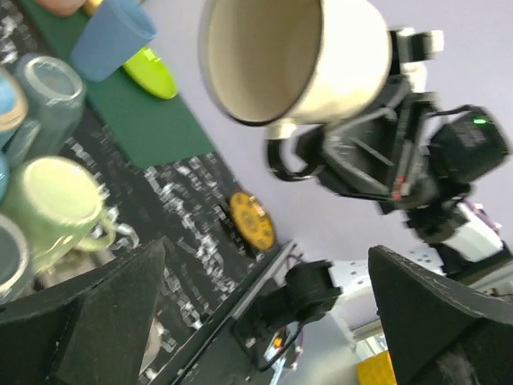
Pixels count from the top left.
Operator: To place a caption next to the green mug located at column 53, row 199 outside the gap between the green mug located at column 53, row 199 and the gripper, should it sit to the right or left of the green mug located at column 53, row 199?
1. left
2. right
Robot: 1. left
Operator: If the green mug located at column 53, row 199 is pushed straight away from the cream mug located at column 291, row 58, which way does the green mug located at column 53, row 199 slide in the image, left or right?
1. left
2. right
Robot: 1. left
